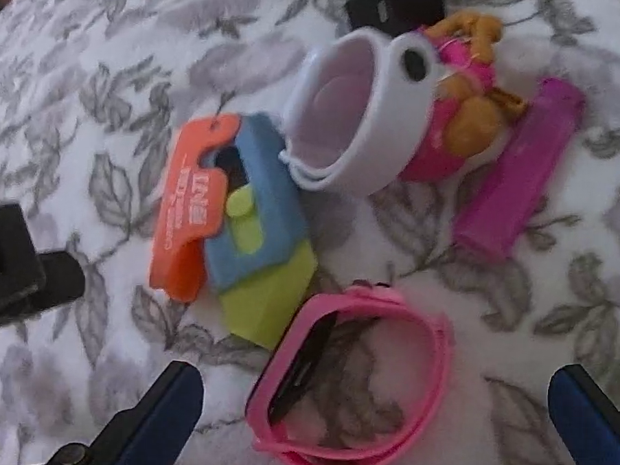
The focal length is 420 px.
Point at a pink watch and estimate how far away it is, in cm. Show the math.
Position in the image: (282, 385)
Opposite edges: (279, 344), (426, 424)
Size in pixels = √((426 − 279)² + (424 − 344)²) = 167 px
Physical size ≈ 4.7 cm
Depth = focal length × physical size ÷ size in pixels = 420 × 4.7 ÷ 167 = 11.8 cm
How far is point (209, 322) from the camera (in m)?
0.144
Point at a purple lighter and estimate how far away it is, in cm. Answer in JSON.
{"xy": [488, 227], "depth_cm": 13.1}
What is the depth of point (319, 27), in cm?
19.6
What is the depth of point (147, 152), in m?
0.182
